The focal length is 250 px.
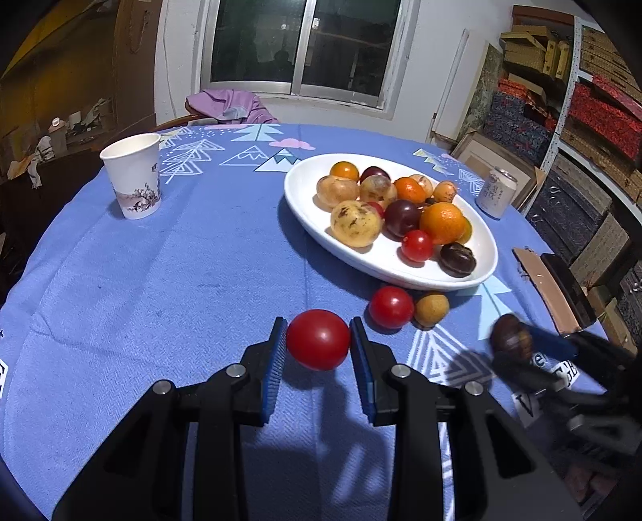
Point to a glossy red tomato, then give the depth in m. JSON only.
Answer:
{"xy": [318, 339], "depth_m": 0.107}

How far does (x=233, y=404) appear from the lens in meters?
0.07

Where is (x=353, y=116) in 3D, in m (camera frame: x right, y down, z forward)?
(0.211, -0.864, 1.240)

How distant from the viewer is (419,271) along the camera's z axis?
0.22 meters

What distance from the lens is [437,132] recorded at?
1.30 m

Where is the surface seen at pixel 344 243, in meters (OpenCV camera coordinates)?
(0.023, -0.018, 0.210)

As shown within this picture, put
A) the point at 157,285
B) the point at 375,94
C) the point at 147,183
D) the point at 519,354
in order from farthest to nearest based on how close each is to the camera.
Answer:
the point at 375,94 > the point at 147,183 > the point at 157,285 > the point at 519,354

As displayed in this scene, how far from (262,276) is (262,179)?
0.577 ft

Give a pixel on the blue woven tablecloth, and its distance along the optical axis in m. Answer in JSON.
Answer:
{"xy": [160, 280], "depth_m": 0.172}

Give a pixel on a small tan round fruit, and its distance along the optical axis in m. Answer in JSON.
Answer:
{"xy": [431, 308], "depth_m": 0.172}

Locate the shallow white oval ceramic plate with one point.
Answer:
[304,209]

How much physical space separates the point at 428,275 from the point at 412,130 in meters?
1.48

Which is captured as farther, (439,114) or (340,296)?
(439,114)

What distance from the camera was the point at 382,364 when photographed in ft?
0.27

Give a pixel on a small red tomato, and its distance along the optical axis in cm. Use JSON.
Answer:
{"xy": [390, 307], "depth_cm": 16.5}

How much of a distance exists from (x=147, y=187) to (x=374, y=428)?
0.30 meters

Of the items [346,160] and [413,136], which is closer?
[346,160]

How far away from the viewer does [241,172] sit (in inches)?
12.78

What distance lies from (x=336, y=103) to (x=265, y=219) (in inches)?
50.61

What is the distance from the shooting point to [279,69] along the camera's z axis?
1.08m

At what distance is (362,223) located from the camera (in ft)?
0.65

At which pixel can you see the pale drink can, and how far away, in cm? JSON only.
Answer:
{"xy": [498, 192], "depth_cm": 34.9}

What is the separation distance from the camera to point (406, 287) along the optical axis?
198 millimetres
